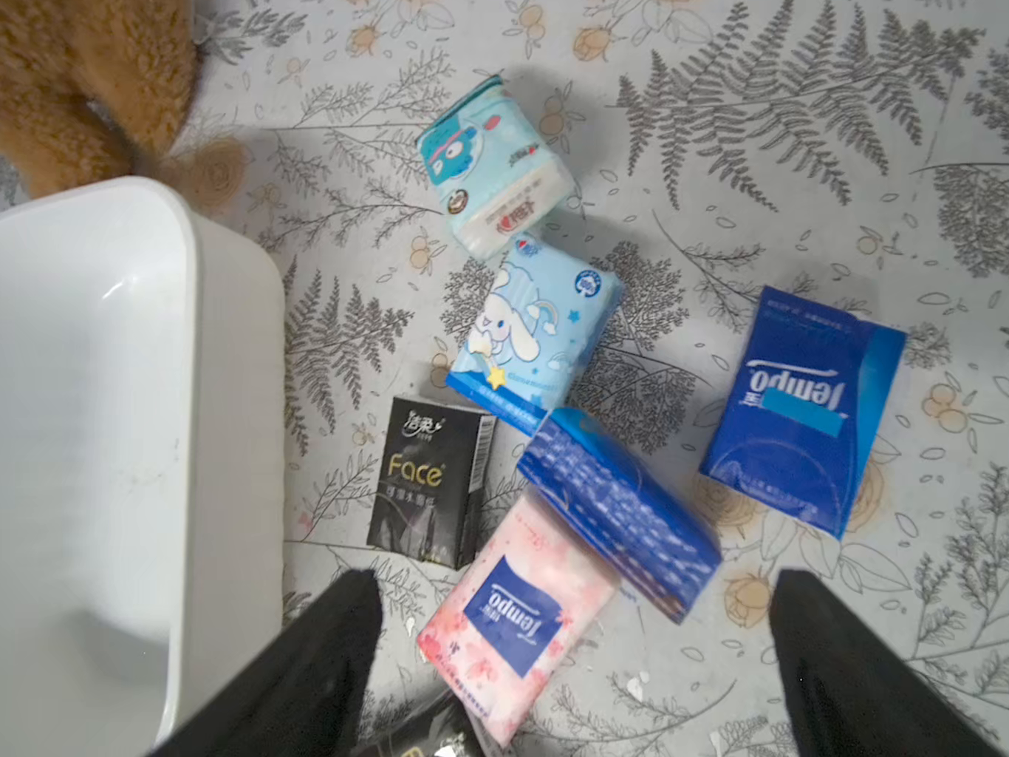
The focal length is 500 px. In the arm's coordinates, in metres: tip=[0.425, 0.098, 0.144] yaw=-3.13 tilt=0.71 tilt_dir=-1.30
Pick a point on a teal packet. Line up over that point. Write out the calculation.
Teal packet: at (490, 165)
Where the gripper would land: (627, 526)
Offset right in the picture ≈ -0.055 m
Offset up in the picture ≈ 0.130 m
Picture right, in the arm's axes = (cos(yaw), sin(yaw)) = (cos(-3.13), sin(-3.13)) = (-1.000, -0.012)
Picture up, in the arm's axes = (-sin(yaw), cos(yaw)) = (0.012, -1.000)
Move = offset right * picture right + offset up * picture up = -0.055 * (-1.000, -0.012) + 0.130 * (0.012, -1.000) = (0.057, -0.129) m
Target = tip + move = (0.425, 0.098) + (0.057, -0.129) = (0.482, -0.031) m
Length of the move = sqrt(0.057^2 + (-0.129)^2) = 0.141 m
Lined up before moving (within 0.02 m)? 0.141 >= 0.02, so no
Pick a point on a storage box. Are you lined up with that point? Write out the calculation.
Storage box: at (49, 447)
Where the gripper would land: (627, 526)
Offset right in the picture ≈ -0.333 m
Offset up in the picture ≈ 0.019 m
Picture right, in the arm's axes = (cos(yaw), sin(yaw)) = (cos(-3.13), sin(-3.13)) = (-1.000, -0.012)
Picture up, in the arm's axes = (-sin(yaw), cos(yaw)) = (0.012, -1.000)
Move = offset right * picture right + offset up * picture up = -0.333 * (-1.000, -0.012) + 0.019 * (0.012, -1.000) = (0.333, -0.015) m
Target = tip + move = (0.425, 0.098) + (0.333, -0.015) = (0.758, 0.083) m
Length of the move = sqrt(0.333^2 + (-0.015)^2) = 0.333 m
Lined up (within 0.02 m)? 0.333 >= 0.02, so no
